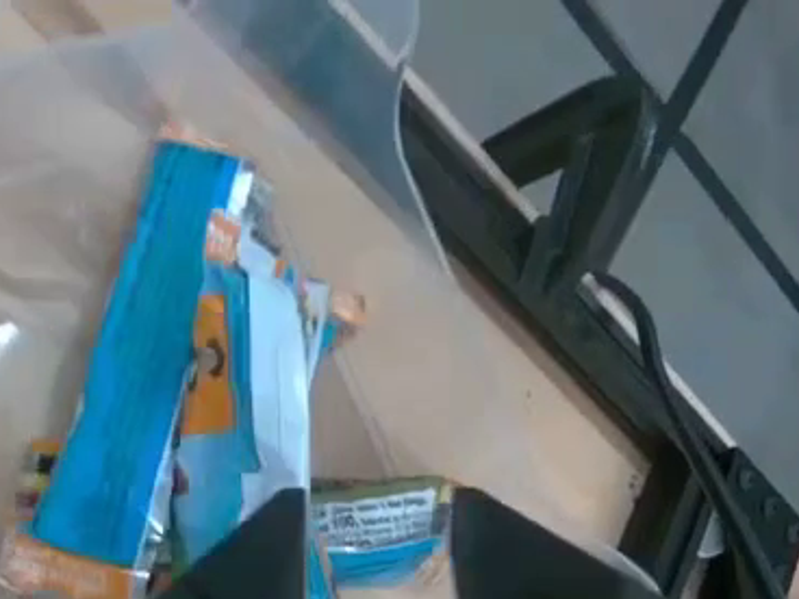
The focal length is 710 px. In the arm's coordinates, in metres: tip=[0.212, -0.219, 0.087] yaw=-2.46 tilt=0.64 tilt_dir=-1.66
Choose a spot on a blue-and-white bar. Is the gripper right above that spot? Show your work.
Blue-and-white bar: at (265, 435)
Going straight down, the gripper lands at: (180, 487)
Offset right in the picture: about 0.001 m
Offset up in the picture: about 0.014 m
Picture right, in the arm's axes = (cos(yaw), sin(yaw)) = (cos(-2.46), sin(-2.46)) = (-0.777, -0.630)
Picture up, in the arm's axes = (-sin(yaw), cos(yaw)) = (0.630, -0.777)
Move = offset right * picture right + offset up * picture up = 0.001 * (-0.777, -0.630) + 0.014 * (0.630, -0.777) = (0.008, -0.012) m
New position = tip + move = (0.212, -0.219) + (0.008, -0.012) = (0.220, -0.231) m
Length of the move = sqrt(0.008^2 + (-0.012)^2) = 0.014 m
Lined up (within 0.02 m)? 0.014 < 0.02, so yes
